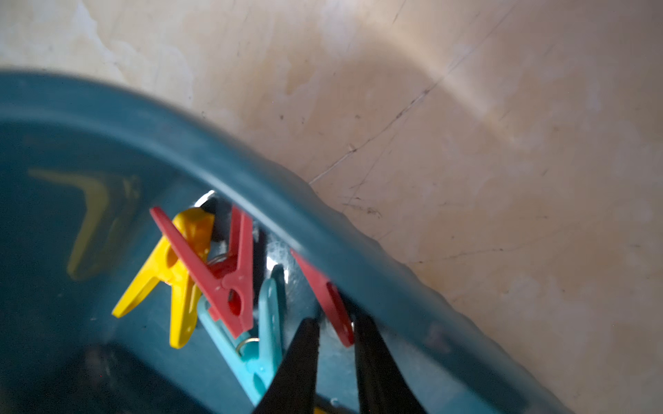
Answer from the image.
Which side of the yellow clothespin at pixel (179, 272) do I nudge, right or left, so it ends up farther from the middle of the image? right
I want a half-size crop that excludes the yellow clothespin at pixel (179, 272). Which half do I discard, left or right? left
